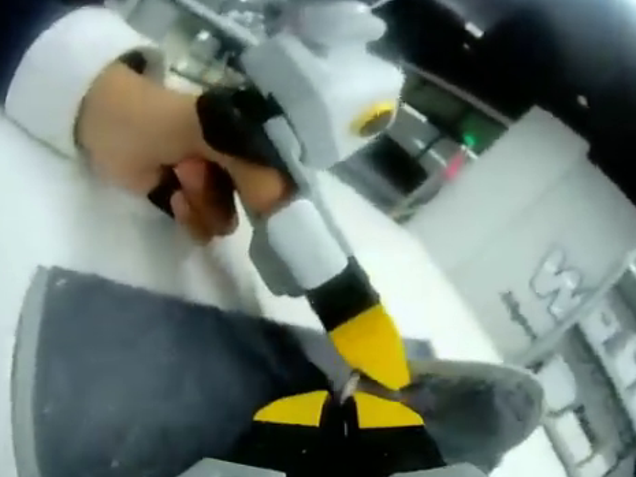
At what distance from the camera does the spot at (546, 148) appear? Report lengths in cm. 208.6 cm, roughly.
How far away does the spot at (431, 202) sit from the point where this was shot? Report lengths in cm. The camera is 278.5 cm from the spot at (431, 202).
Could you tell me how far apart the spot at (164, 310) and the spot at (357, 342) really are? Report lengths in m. Around 0.107 m, point to point.
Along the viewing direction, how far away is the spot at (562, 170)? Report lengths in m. Close to 1.955 m.
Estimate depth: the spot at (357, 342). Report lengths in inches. The depth is 6.3 in.
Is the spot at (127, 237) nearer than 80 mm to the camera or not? no
